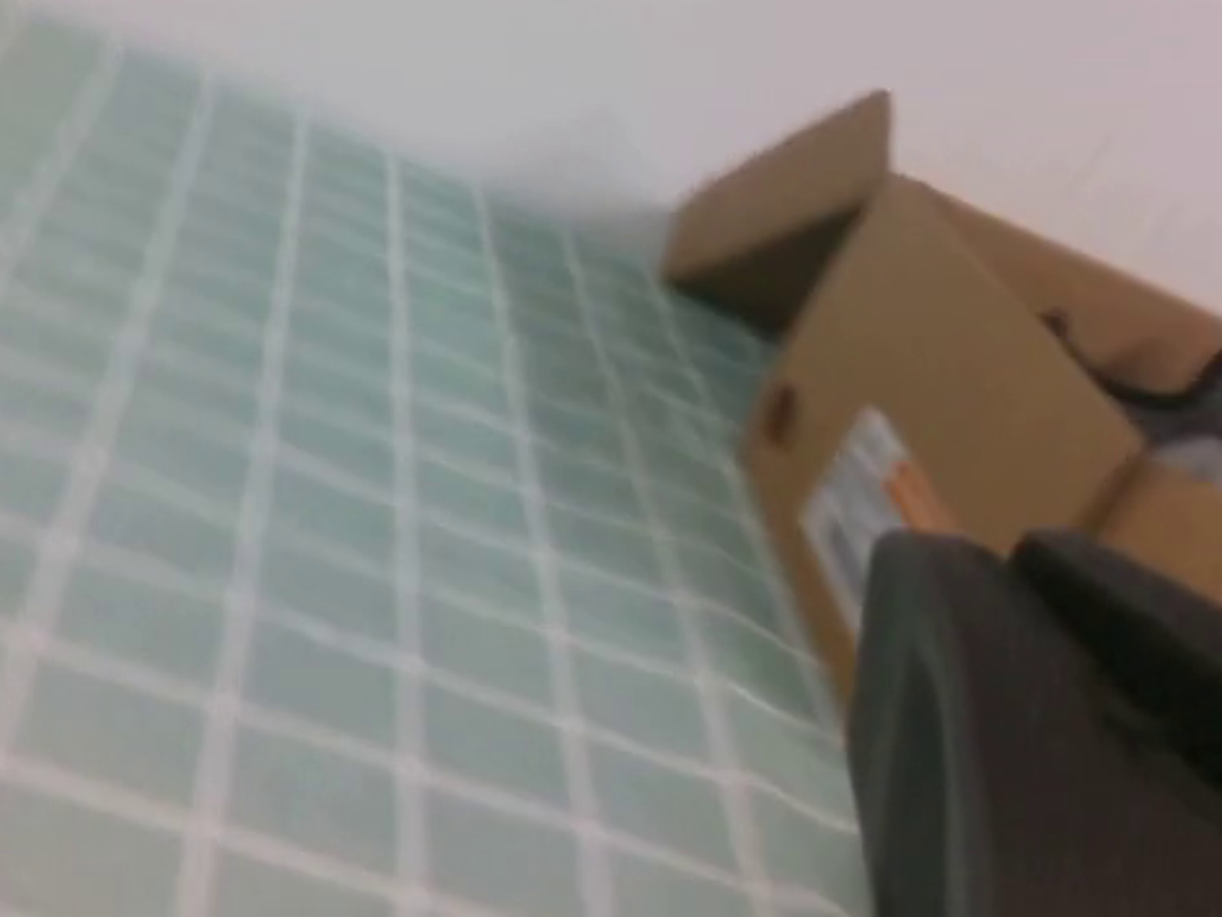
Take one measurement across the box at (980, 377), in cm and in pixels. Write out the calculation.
Real span ≈ 18.1 cm
Opposite edges: (747, 471), (1177, 298)
Span in pixels = √((1177 − 747)² + (471 − 298)²) = 463 px
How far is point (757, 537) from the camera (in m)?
0.59
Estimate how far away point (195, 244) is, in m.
0.61
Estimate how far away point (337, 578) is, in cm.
45.0
